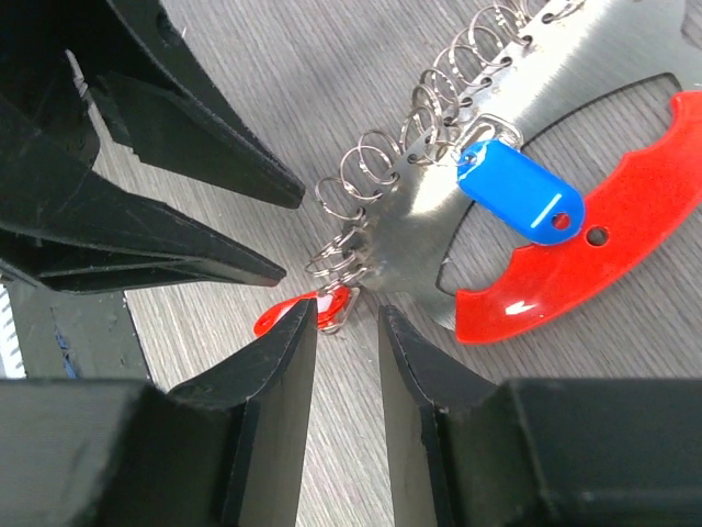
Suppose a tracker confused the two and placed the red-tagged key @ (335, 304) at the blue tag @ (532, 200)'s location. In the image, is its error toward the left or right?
right
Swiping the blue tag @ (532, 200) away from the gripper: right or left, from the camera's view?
right
